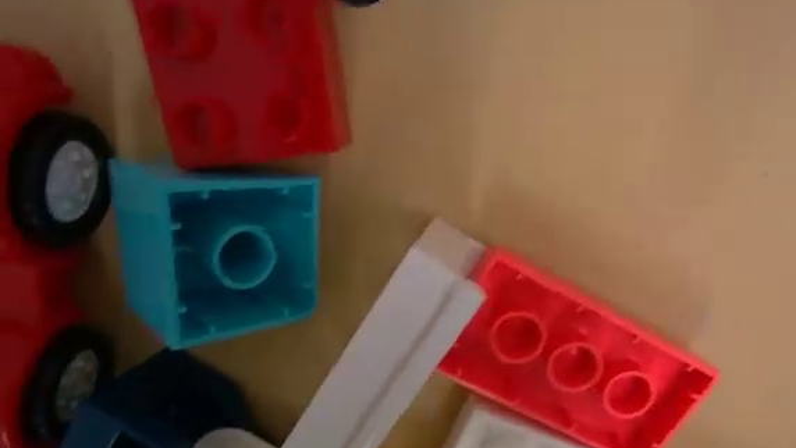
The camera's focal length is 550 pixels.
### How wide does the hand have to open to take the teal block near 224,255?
40 mm

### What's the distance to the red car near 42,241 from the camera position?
107 mm

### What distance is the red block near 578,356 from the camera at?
131 mm

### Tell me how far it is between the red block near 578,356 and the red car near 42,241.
117 mm

